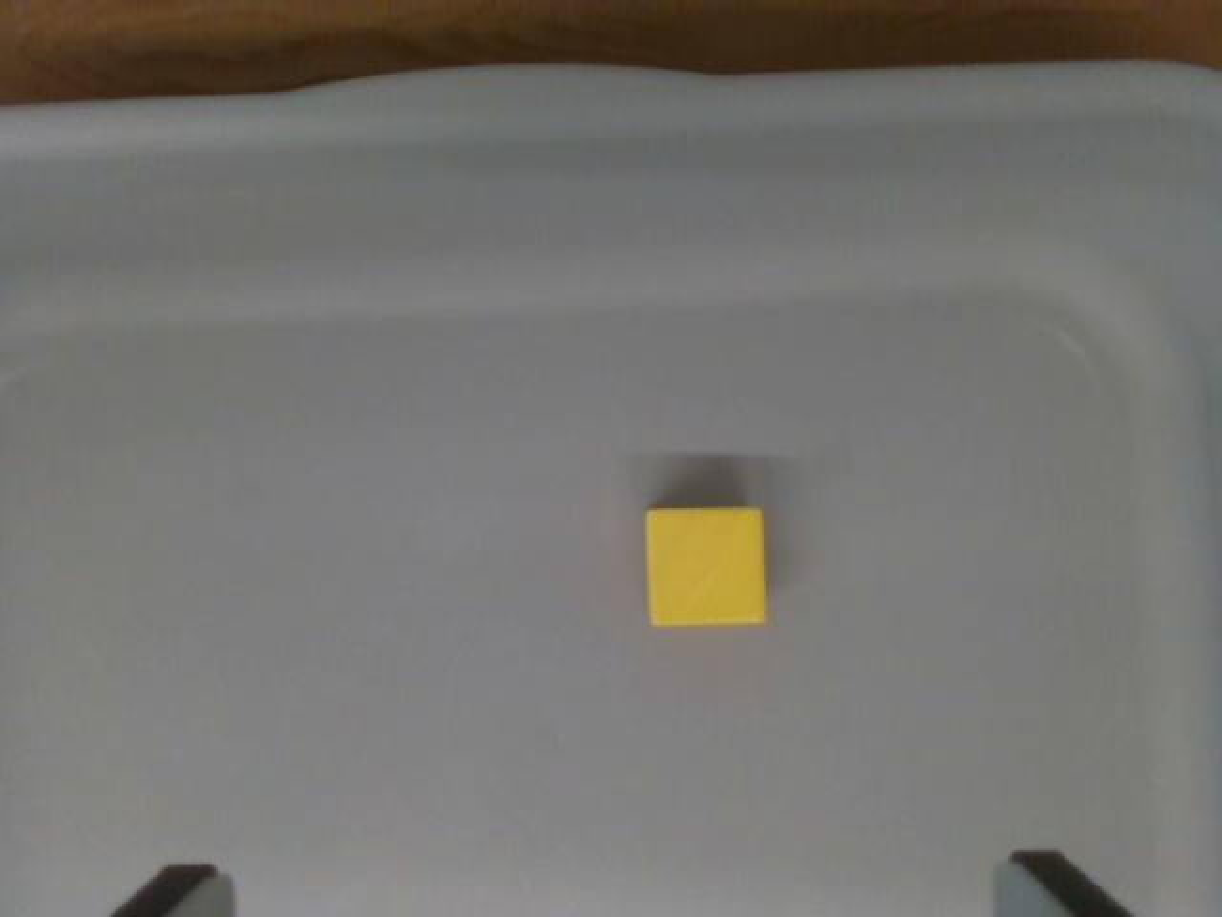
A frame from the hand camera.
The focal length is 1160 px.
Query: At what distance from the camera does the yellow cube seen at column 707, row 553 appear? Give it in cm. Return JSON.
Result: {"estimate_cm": 43.5}
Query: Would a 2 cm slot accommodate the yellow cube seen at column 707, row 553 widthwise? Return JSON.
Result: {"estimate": false}
